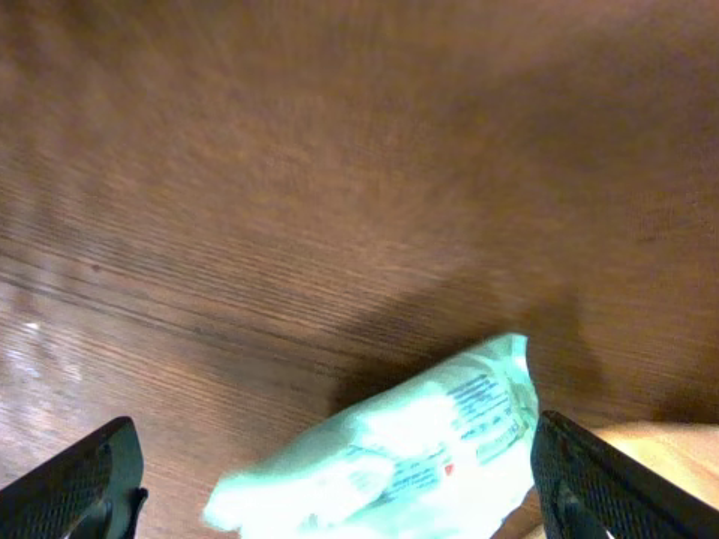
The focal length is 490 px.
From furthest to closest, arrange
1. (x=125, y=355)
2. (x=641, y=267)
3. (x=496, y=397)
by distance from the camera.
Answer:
(x=125, y=355) > (x=641, y=267) > (x=496, y=397)

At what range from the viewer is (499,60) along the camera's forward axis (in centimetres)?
17.8

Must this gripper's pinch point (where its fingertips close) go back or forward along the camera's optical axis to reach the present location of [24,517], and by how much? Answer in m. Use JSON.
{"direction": "back", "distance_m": 0.035}

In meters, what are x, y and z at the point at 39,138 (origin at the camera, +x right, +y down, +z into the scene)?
(-0.134, -0.055, 0.197)

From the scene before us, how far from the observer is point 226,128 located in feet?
0.623

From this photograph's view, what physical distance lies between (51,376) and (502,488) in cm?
19.8

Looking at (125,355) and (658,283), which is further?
(125,355)

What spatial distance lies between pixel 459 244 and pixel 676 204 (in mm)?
79

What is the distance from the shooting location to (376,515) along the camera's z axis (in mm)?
166

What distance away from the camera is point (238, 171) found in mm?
193

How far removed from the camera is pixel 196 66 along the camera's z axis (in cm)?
18.6

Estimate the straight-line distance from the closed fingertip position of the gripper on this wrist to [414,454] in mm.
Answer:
79

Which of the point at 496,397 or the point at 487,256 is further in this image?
the point at 487,256

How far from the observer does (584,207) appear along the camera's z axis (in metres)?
0.184

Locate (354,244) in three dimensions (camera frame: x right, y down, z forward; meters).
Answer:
(-0.002, -0.010, 0.194)

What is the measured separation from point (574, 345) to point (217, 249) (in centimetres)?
14.8

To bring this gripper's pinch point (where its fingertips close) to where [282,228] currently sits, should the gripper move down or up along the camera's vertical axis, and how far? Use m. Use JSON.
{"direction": "up", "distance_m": 0.050}

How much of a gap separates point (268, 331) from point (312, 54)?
0.111 m

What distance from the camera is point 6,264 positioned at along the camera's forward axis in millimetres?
209

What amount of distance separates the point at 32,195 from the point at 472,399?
0.648 ft

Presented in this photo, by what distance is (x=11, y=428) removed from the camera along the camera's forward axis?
0.224 meters

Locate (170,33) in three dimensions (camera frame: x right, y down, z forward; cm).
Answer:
(-7.4, -9.2, 18.5)

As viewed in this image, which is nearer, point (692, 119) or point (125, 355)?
point (692, 119)

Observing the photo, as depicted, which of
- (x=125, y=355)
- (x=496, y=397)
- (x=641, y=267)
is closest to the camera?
(x=496, y=397)

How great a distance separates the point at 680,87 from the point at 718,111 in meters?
0.016

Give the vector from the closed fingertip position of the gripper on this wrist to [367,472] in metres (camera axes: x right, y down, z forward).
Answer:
(0.008, 0.036, 0.071)

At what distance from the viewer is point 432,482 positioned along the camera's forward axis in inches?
6.41
